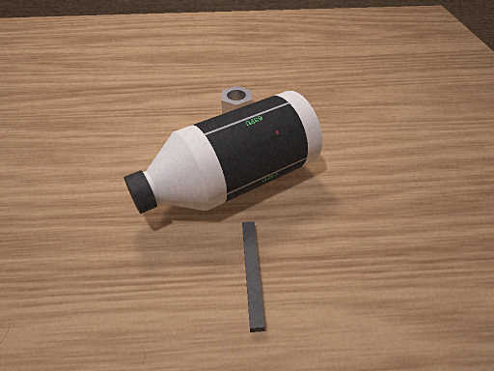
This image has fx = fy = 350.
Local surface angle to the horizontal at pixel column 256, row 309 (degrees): 0
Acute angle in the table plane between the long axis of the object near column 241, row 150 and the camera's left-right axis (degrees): 32
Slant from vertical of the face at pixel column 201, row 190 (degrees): 12
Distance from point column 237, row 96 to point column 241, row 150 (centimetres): 15.3
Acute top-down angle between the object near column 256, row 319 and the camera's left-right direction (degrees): 86
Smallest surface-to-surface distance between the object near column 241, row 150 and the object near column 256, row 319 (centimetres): 2.0
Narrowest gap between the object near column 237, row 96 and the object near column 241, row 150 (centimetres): 4.8
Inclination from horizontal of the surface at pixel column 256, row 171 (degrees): 79
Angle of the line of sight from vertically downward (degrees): 43
